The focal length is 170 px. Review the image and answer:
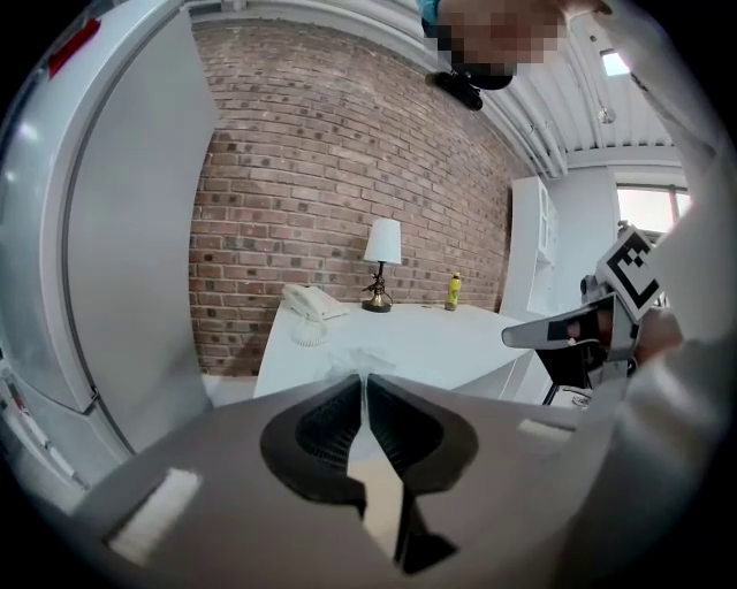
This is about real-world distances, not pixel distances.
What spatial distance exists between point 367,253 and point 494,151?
1.709 metres

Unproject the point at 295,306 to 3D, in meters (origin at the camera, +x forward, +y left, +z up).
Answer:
(0.557, 0.231, -0.053)

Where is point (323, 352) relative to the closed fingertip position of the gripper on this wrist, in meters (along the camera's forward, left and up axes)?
(0.239, 0.095, -0.077)

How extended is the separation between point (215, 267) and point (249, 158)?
0.470 metres

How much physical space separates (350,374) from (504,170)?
2164mm

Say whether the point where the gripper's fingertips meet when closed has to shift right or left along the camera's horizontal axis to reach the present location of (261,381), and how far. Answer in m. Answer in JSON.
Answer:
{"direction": "left", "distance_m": 0.166}

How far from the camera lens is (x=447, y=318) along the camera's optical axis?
0.753 meters

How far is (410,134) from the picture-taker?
0.782m

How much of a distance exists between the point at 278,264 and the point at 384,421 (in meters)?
0.719

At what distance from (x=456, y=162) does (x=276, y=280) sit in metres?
1.331

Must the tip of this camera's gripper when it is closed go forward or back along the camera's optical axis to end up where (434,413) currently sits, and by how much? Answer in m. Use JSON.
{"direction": "back", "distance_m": 0.053}

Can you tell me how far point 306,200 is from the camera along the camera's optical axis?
2.185 feet

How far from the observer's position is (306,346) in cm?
35.9

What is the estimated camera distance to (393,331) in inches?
20.57

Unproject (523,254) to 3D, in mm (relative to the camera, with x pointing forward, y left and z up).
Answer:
(1183, -1377, 313)

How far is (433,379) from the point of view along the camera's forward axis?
0.965 feet

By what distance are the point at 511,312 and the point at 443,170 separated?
4.243 feet

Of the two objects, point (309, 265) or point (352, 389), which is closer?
point (352, 389)

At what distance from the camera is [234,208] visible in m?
0.557

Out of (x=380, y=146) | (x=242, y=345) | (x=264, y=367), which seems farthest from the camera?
(x=380, y=146)

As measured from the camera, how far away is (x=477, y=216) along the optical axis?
111.4 cm

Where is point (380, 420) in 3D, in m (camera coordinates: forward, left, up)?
(0.087, -0.009, -0.076)

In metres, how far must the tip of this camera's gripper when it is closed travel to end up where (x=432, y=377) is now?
0.252

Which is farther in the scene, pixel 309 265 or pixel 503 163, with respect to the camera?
pixel 503 163

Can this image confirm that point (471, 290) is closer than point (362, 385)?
No

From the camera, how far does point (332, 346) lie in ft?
1.246

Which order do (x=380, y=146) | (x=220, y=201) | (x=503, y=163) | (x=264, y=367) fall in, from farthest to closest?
1. (x=503, y=163)
2. (x=380, y=146)
3. (x=220, y=201)
4. (x=264, y=367)
